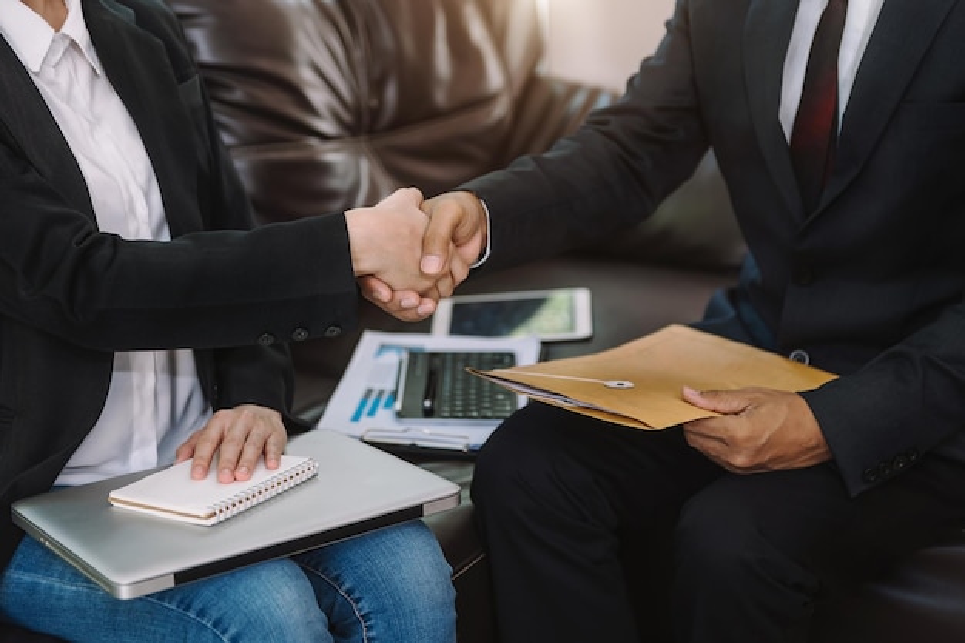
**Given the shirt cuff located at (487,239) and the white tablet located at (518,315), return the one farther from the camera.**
the white tablet

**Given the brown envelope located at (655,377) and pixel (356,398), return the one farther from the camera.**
pixel (356,398)

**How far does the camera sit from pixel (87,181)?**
~152.8 cm

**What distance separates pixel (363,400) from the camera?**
~183.4 cm

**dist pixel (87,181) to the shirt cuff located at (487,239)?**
~37.8 cm

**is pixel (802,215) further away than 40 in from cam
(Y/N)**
Y

